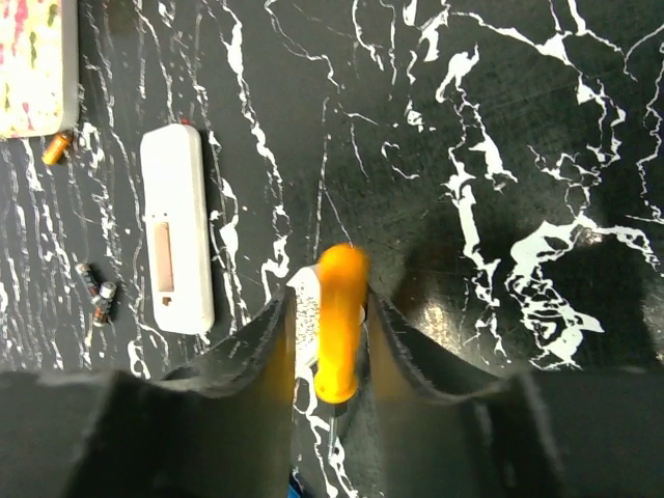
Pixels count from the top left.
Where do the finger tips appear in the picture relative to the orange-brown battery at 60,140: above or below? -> In the picture, the finger tips are below the orange-brown battery at 60,140.
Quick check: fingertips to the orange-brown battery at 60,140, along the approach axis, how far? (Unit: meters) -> 0.228 m in the pointing direction.
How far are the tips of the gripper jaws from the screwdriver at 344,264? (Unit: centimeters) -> Looks like 1.8 cm.
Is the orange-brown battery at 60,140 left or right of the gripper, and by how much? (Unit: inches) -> My estimate is 9.6 in left.
